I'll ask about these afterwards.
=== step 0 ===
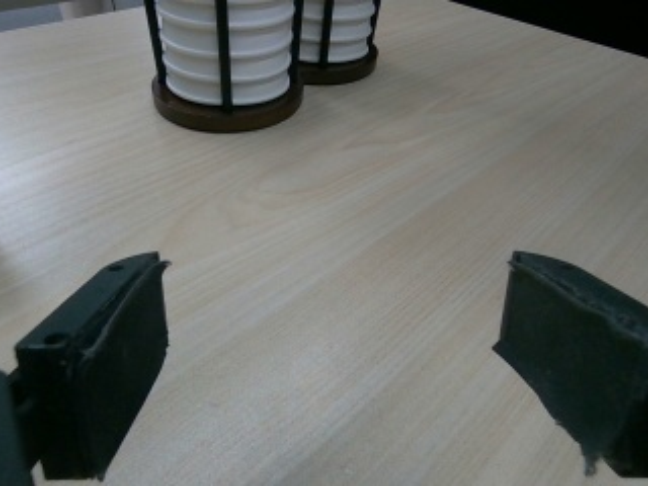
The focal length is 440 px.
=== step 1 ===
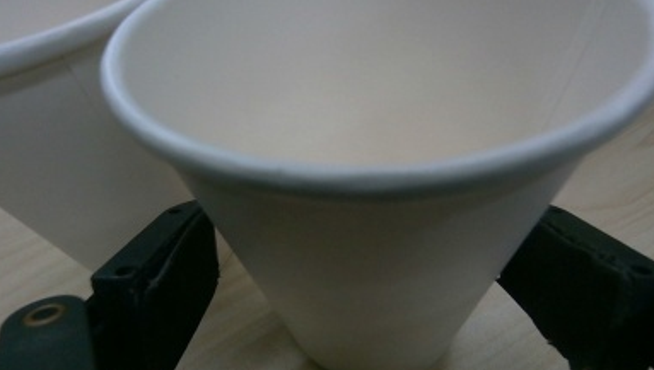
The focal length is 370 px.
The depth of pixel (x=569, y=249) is 7 centimeters.
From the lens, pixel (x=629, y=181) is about 17 centimeters away.
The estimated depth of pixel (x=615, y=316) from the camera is 6 centimeters.
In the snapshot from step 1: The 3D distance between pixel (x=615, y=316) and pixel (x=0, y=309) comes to 20 centimeters.
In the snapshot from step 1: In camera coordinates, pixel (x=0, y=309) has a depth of 15 centimeters.
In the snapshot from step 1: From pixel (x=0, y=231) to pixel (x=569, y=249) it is 23 centimeters.
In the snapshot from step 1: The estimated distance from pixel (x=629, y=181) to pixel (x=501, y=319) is 10 centimeters.
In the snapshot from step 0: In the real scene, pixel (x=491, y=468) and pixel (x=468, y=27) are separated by 46 centimeters, point to point.
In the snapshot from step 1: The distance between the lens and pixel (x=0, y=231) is 18 centimeters.
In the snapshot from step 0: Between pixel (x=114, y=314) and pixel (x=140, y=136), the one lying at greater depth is pixel (x=140, y=136).
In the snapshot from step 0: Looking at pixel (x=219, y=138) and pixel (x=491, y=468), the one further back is pixel (x=219, y=138).
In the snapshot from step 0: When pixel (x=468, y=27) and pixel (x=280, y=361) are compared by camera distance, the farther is pixel (x=468, y=27).
